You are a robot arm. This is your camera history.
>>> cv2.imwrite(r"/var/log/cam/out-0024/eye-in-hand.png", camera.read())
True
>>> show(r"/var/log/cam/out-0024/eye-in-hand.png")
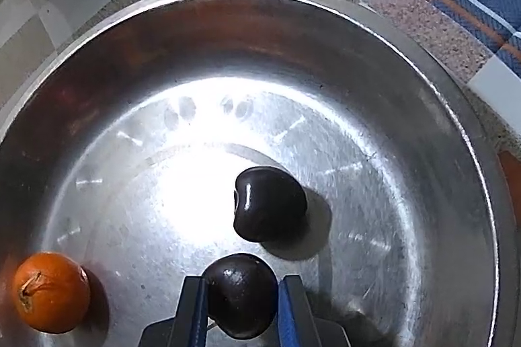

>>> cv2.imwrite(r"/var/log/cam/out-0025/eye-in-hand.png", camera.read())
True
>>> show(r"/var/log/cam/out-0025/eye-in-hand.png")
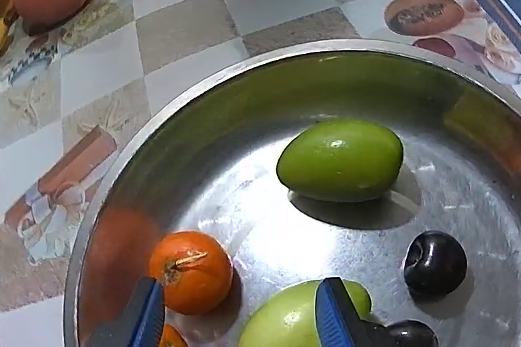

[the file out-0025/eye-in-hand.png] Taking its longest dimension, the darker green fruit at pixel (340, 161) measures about 5.4 centimeters.
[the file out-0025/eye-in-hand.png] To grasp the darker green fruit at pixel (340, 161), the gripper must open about 3.5 centimeters.
